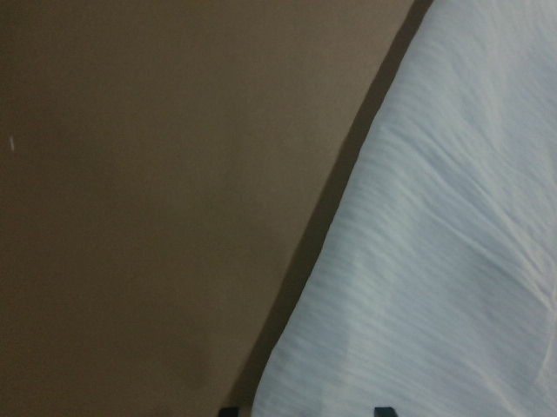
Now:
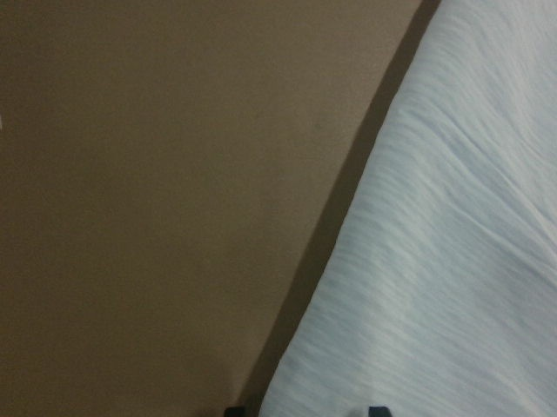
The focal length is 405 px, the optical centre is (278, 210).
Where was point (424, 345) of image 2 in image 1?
[401, 337]
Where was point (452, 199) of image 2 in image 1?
[428, 207]
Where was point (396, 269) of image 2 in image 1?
[377, 270]
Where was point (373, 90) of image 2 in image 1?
[357, 110]
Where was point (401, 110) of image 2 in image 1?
[382, 127]
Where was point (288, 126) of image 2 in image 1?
[280, 145]
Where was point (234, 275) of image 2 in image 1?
[233, 277]
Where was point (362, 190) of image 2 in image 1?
[347, 201]
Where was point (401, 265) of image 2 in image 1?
[381, 266]
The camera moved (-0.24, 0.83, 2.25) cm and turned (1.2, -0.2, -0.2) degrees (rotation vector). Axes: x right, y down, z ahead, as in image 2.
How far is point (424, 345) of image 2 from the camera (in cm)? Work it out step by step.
Match in image 1: (401, 337)
Lens distortion: small
With the camera's turn undone = (401, 337) rotated by (-1.2, 0.2, 0.2) degrees = (403, 347)
Shift in x = 403 − 424 = -21 px
Pixels from centre = 403 − 278 = 125 px
Depth = (focal length × move right − pixels from centre × move ahead) / shift = (405 × (-0.24) − 125 × 2.25) / (-21) = (-97.2 − 281.25) / (-21) = -378.45 / (-21) = 18.0 cm
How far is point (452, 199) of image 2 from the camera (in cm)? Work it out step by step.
Match in image 1: (428, 207)
Lens distortion: small
With the camera's turn undone = (428, 207) rotated by (-1.2, 0.2, 0.2) degrees = (430, 216)
Shift in x = 430 − 452 = -22 px
Pixels from centre = 430 − 278 = 152 px
Depth = (focal length × move right − pixels from centre × move ahead) / shift = (405 × (-0.24) − 152 × 2.25) / (-22) = (-97.2 − 342) / (-22) = -439.2 / (-22) = 20.0 cm
